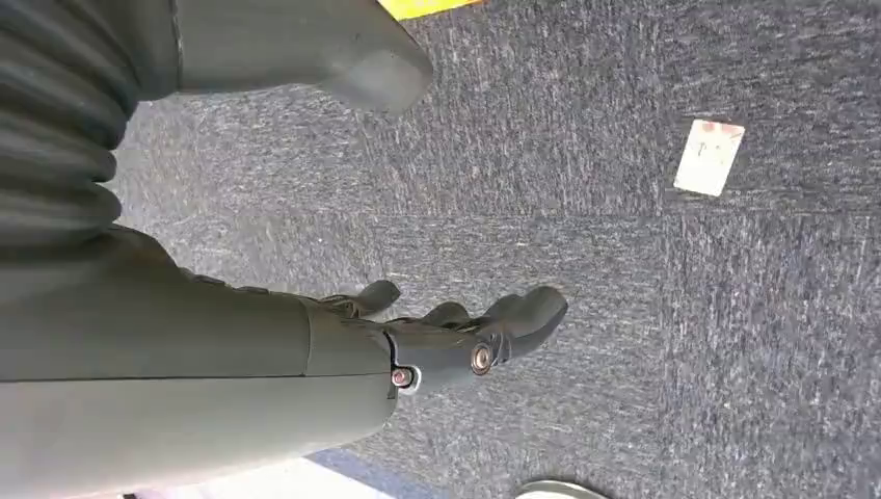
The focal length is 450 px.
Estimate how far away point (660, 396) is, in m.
0.732
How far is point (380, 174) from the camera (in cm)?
87.1
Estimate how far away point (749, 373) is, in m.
0.640
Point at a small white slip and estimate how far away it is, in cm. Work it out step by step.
Position in the image: (709, 158)
Edges: (697, 192), (719, 123)
Size in pixels = √((719 − 697)² + (192 − 123)²) = 72 px
Physical size ≈ 8.9 cm
Depth = focal length × physical size / size in pixels = 450 × 8.9 / 72 = 55.6 cm
